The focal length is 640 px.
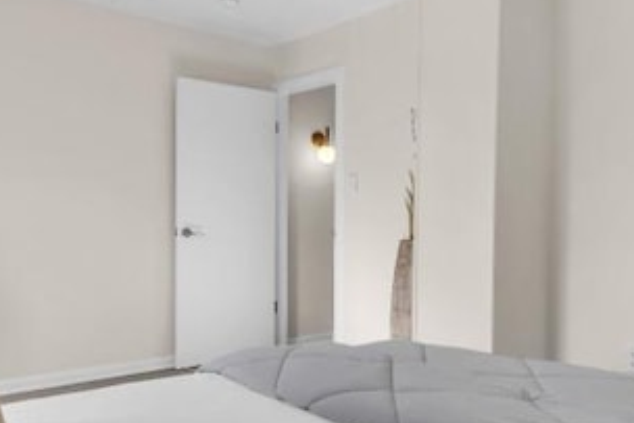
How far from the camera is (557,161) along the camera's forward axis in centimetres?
307

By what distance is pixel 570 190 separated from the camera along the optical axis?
9.83 ft

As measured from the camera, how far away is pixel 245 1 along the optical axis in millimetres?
4287

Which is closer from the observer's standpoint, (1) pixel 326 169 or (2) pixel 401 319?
(2) pixel 401 319

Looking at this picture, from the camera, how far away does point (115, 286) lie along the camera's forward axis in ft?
14.8

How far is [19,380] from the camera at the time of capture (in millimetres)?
4109

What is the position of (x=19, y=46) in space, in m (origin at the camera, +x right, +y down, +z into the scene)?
(-1.70, -0.96, 4.20)

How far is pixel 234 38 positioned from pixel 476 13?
8.25ft

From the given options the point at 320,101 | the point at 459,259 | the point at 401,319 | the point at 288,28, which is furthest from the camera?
the point at 320,101

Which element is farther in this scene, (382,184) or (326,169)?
(326,169)

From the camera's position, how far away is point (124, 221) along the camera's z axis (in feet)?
14.9

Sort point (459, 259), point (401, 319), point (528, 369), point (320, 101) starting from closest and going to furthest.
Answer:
point (528, 369)
point (459, 259)
point (401, 319)
point (320, 101)

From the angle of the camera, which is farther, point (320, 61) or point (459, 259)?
point (320, 61)

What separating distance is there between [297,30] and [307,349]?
3527mm

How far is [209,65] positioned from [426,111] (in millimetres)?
2238

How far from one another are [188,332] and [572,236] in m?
2.82

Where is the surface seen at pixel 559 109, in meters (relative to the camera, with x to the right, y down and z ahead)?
(1.21, -0.51, 3.06)

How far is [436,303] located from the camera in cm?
307

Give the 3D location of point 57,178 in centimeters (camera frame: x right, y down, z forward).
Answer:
(-154, -19, 429)

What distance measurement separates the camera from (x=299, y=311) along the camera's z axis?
532 centimetres

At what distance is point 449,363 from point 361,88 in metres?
3.15

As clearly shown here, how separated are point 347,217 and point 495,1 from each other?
2.04 metres

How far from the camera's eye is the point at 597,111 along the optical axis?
2.89 meters
